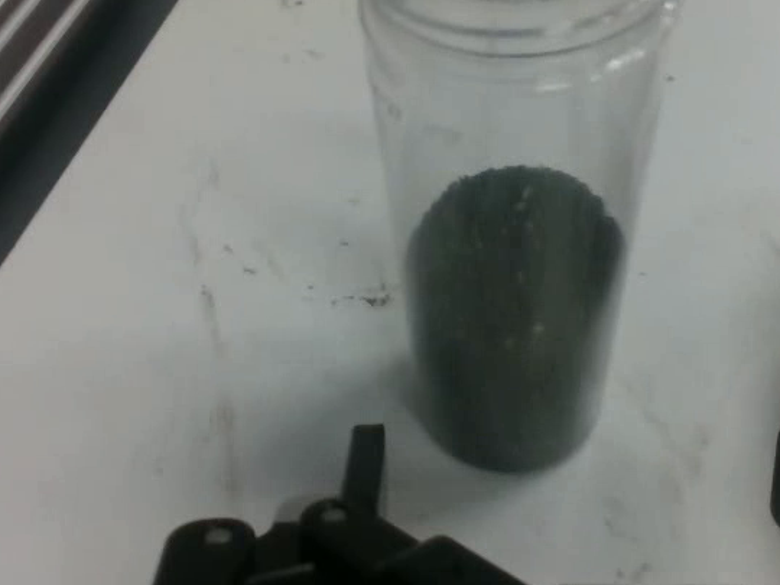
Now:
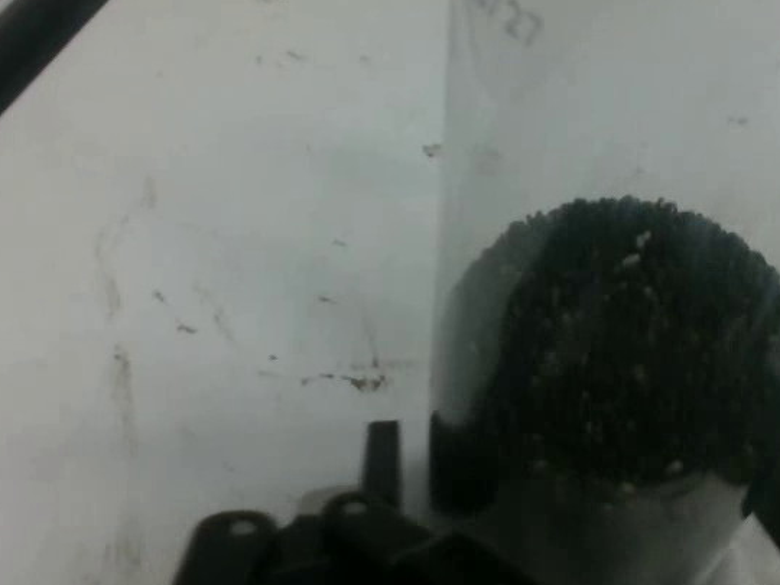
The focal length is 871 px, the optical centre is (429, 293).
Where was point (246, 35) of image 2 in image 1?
[274, 38]
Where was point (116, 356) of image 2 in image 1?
[202, 292]
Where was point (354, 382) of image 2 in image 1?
[368, 300]
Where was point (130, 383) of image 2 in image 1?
[214, 310]
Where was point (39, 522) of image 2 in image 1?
[165, 402]
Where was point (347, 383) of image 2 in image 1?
[363, 302]
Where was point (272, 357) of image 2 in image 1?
[310, 287]
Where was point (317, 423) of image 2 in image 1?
[343, 330]
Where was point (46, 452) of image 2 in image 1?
[163, 358]
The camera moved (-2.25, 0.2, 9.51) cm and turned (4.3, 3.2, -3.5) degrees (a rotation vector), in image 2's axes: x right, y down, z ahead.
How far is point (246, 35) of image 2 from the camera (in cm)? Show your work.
Same point in image 1: (274, 38)
Lens distortion: small
Without the rotation = (274, 38) rotated by (-4.3, -3.2, 3.5) degrees = (241, 95)
Shift in y = 95 - 35 = 60 px
Pixels from centre = 95 - 293 = -198 px
Depth = (focal length * move down - pixels from centre * move ahead) / shift = (871 * 0.2 - (-198) * 9.51) / 60 = (174.2 - (-1882.98)) / 60 = 2057.18 / 60 = 34.3 cm
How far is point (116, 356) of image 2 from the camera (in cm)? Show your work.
Same point in image 1: (202, 292)
Lens distortion: small
Without the rotation = (202, 292) rotated by (-4.3, -3.2, 3.5) degrees = (147, 342)
Shift in x = 147 - 116 = 31 px
Pixels from centre = 147 - 429 = -282 px
Depth = (focal length * move right - pixels from centre * move ahead) / shift = (871 * (-2.25) - (-282) * 9.51) / 31 = (-1959.75 - (-2681.82)) / 31 = 722.07 / 31 = 23.3 cm
